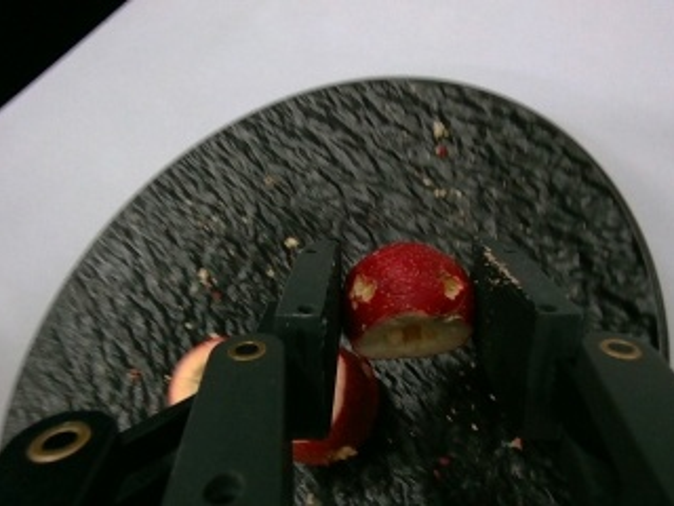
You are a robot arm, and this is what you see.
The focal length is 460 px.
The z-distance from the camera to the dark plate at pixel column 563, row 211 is 12.3 cm.
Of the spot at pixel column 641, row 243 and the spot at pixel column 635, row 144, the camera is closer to the spot at pixel column 641, row 243.
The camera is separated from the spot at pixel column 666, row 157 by 14.1 cm.
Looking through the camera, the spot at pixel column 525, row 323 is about 7.2 cm away.
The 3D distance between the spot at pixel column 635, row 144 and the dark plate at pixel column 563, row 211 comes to 5.3 cm.
